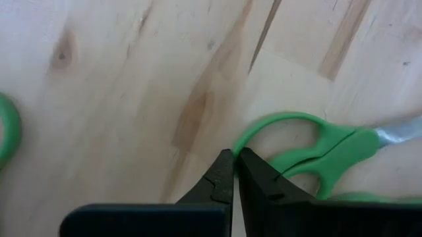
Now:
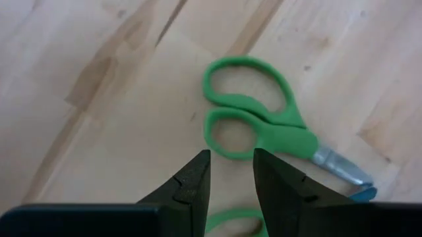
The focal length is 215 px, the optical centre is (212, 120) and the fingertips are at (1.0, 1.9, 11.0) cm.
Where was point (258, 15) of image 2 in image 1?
[349, 16]
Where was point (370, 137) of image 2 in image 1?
out of view
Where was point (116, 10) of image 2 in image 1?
[205, 43]
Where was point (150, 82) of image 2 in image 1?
[249, 110]
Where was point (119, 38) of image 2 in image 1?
[213, 70]
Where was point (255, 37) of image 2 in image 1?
[348, 40]
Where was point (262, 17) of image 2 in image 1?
[352, 16]
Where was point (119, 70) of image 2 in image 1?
[216, 103]
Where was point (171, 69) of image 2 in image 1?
[268, 92]
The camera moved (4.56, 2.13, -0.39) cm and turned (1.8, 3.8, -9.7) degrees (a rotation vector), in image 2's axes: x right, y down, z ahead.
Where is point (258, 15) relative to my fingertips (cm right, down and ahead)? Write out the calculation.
Match in image 1: (349, 16)
Lens distortion: small
Without the rotation = (349, 16) rotated by (-1.8, -3.8, 9.7) degrees = (342, 50)
Parallax in x = 342 - 258 = 84 px
Pixels from centre = 342 - 212 = 130 px
Depth = (focal length * move right - pixels from centre * move ahead) / parallax = (215 * 4.56 - 130 * (-0.39)) / 84 = (980.4 - (-50.7)) / 84 = 1031.1 / 84 = 12.3 cm
Right of the camera = (x - centre x) * depth / focal length = (258 - 212) * 12.3 / 215 = 2.6 cm
Down from the camera = (y - centre y) * depth / focal length = (15 - 120) * 12.3 / 215 = -6.0 cm
Offset = (right, down, depth) - fingertips = (2.6, -6.0, 12.3) - (1.0, 1.9, 11.0) = (1.6, -7.9, 1.3) cm
Would the fingertips close on that exact spot? no
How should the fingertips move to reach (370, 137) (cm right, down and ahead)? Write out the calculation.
Match in image 1: out of view, so can't triangulate
Depth: about 13.9 cm
Right of the camera = (x - centre x) * depth / focal length = (370 - 212) * 13.9 / 215 = 10.2 cm
Down from the camera = (y - centre y) * depth / focal length = (137 - 120) * 13.9 / 215 = 1.1 cm
Offset = (right, down, depth) - fingertips = (10.2, 1.1, 13.9) - (1.0, 1.9, 11.0) = (9.2, -0.8, 2.9) cm
Would the fingertips close on that exact spot? no
